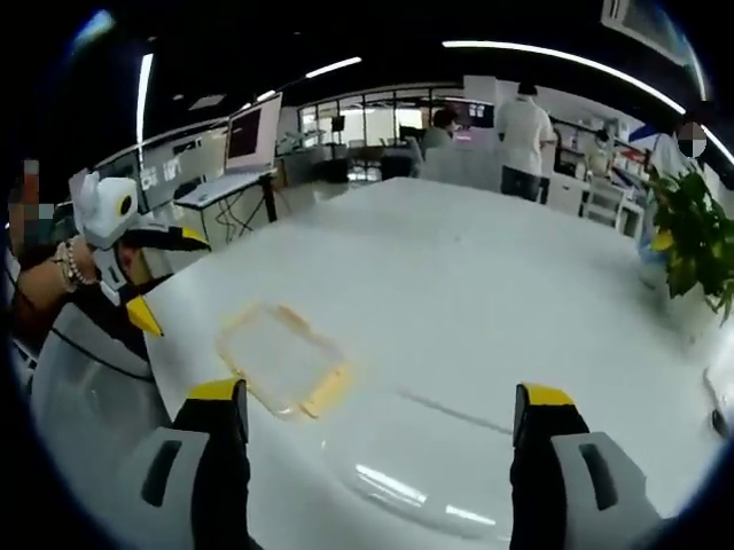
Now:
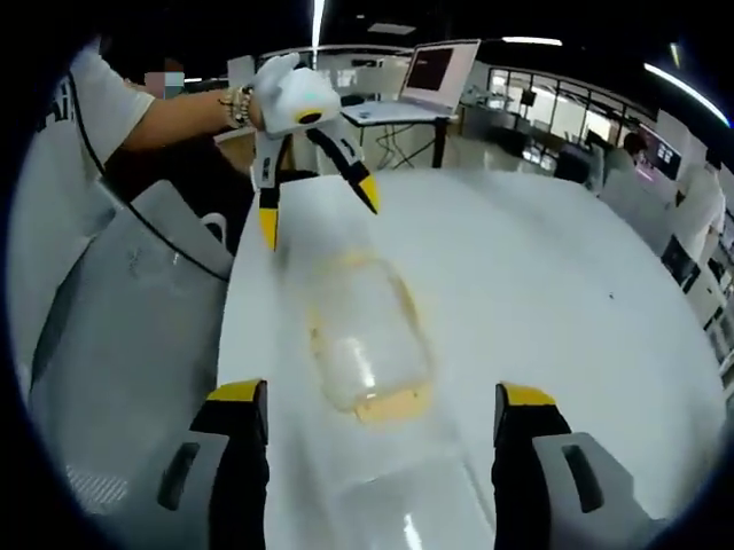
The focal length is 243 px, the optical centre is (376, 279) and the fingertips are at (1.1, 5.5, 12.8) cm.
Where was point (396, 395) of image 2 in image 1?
[327, 381]
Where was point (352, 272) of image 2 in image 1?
[241, 327]
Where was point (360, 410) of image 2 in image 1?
[307, 406]
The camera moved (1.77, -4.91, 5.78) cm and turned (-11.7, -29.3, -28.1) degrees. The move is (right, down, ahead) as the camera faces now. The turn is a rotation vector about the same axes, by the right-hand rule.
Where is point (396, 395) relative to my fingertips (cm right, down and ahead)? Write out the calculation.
In image 1: (327, 381)
Lens distortion: small
Corrected for the turn = (327, 381) rotated by (11.7, 29.3, 28.1) degrees = (420, 324)
Disparity in y = 324 − 395 = -71 px
Pixels from centre = 324 − 279 = 45 px
Depth = (focal length × move down − pixels from centre × move ahead) / disparity = (243 × (-4.91) − 45 × 5.78) / (-71) = (-1193.13 − 260.1) / (-71) = -1453.23 / (-71) = 20.5 cm
Right of the camera ≈ 1.8 cm
Down from the camera ≈ 10.7 cm
From the fingertips = (right, down, depth) − fingertips = (1.8, 10.7, 20.5) − (1.1, 5.5, 12.8) = (0.7, 5.2, 7.7) cm
Is that point where the fingertips would close? no
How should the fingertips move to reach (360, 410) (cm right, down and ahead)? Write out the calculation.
In image 1: (307, 406)
Lens distortion: noticeable, but triangulation still works here
Corrected for the turn = (307, 406) rotated by (11.7, 29.3, 28.1) degrees = (395, 331)
Disparity in y = 331 − 410 = -79 px
Pixels from centre = 331 − 279 = 52 px
Depth = (focal length × move down − pixels from centre × move ahead) / disparity = (243 × (-4.91) − 52 × 5.78) / (-79) = (-1193.13 − 300.56) / (-79) = -1493.69 / (-79) = 18.9 cm
Right of the camera ≈ -1.4 cm
Down from the camera ≈ 11.4 cm
From the fingertips = (right, down, depth) − fingertips = (-1.4, 11.4, 18.9) − (1.1, 5.5, 12.8) = (-2.5, 5.9, 6.1) cm
Is that point where the fingertips would close? no
